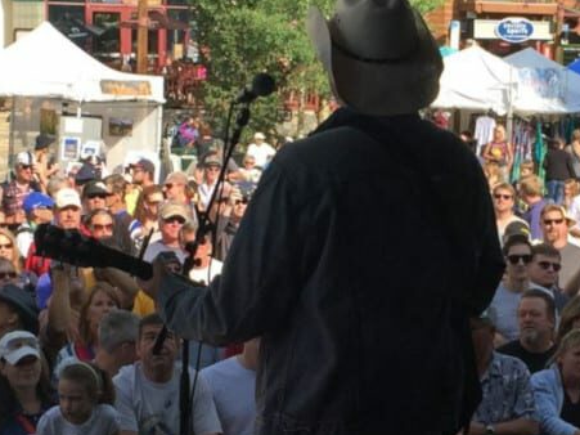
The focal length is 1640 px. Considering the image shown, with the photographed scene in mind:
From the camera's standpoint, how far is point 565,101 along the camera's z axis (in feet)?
67.4

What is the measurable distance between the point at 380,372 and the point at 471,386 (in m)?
0.37

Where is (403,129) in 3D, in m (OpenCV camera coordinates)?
(0.24, -0.19, 3.53)

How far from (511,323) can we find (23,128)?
17.5 m

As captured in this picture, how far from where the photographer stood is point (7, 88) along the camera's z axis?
61.1 feet

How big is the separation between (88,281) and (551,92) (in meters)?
12.4

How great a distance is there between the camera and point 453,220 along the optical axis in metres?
3.53

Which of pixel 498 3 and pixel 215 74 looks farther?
pixel 498 3

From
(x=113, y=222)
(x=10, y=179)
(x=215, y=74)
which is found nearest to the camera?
(x=113, y=222)

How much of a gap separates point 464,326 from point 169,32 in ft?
128

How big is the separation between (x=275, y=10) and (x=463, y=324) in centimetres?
3126

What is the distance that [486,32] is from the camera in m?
51.6

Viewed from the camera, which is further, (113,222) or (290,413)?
(113,222)

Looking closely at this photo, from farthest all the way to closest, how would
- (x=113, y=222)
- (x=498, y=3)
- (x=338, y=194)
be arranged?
(x=498, y=3), (x=113, y=222), (x=338, y=194)

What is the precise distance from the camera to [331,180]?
3.39 metres

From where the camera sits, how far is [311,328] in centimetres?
344

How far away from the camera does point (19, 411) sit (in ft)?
22.1

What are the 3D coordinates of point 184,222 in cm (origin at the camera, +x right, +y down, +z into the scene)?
(-68, 3, 1067)

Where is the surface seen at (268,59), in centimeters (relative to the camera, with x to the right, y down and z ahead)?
(-45, -334, 3504)

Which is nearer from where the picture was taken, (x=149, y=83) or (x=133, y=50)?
(x=149, y=83)

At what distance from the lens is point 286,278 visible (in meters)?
3.42

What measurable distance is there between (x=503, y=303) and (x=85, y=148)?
1422 centimetres

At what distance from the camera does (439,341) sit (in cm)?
355
